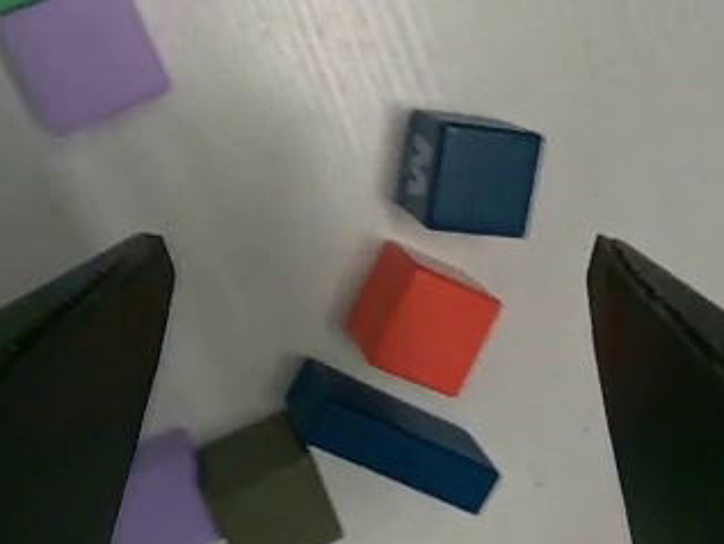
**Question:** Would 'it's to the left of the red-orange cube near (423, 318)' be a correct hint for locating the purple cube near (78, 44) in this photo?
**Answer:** yes

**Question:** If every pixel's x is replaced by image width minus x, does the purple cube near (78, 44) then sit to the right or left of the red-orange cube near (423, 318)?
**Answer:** right

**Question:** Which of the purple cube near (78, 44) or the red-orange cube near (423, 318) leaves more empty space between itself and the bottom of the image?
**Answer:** the purple cube

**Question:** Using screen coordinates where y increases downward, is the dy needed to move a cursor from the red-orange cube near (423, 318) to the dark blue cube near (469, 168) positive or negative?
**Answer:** negative

